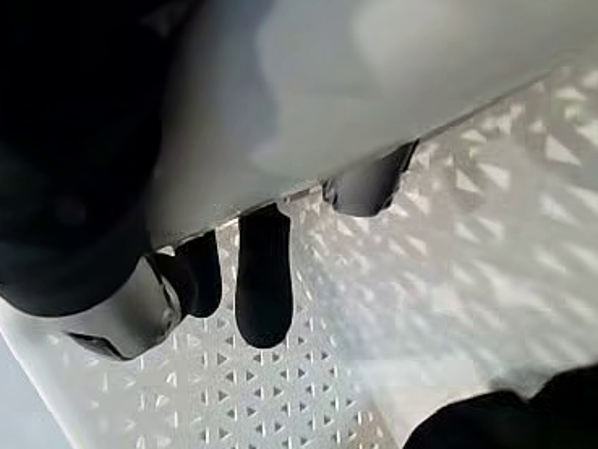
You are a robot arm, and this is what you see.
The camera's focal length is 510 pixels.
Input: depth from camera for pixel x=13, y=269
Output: ~6.6 centimetres
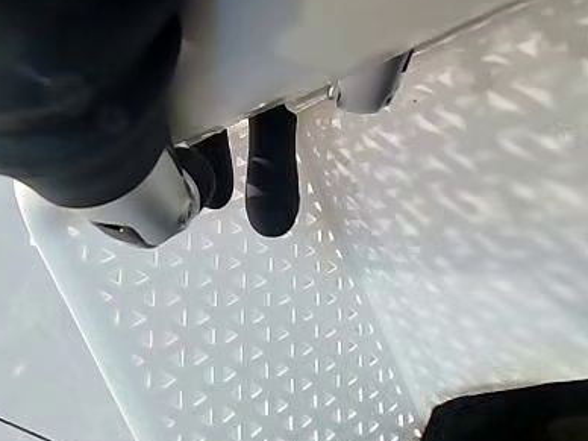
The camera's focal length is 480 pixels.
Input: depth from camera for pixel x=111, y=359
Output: ~17.0 centimetres
